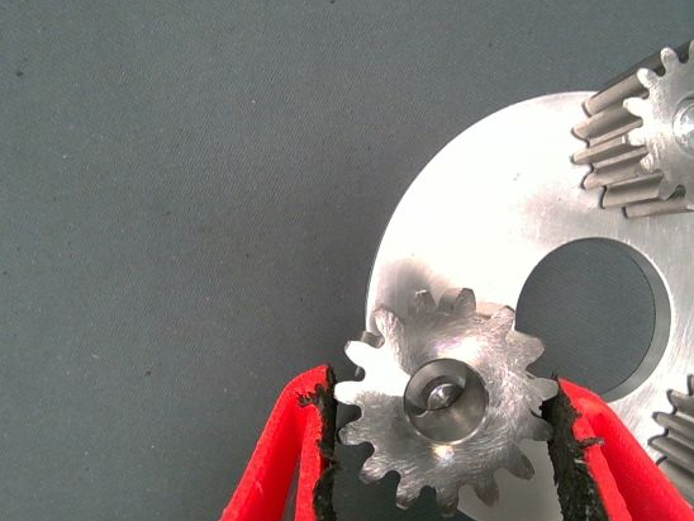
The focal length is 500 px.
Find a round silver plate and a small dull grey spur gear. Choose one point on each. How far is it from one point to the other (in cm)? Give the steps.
Round silver plate: pixel (499, 200), depth: about 14.5 cm
Small dull grey spur gear: pixel (448, 398), depth: about 9.1 cm
Gap in the image plane: about 4.9 cm
Depth gap = 14.5 - 9.1 = 5.4 cm
Distance = sqrt(gap in the image plane^2 + depth gap^2) = sqrt(4.9^2 + 5.4^2) = 7.3 cm
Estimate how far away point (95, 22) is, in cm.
13.6
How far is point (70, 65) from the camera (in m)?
0.135
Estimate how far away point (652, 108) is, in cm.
12.2
